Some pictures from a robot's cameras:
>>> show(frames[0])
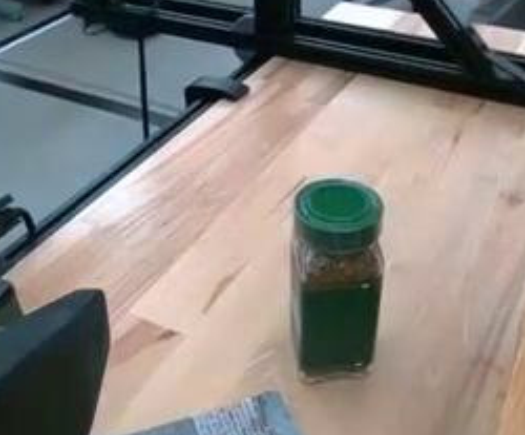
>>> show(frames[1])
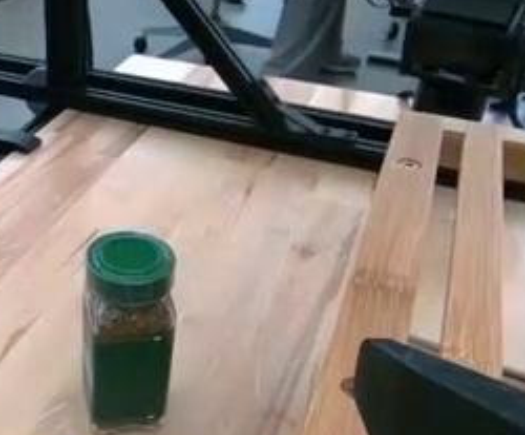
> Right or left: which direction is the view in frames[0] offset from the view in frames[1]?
left
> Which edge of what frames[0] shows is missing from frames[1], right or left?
left
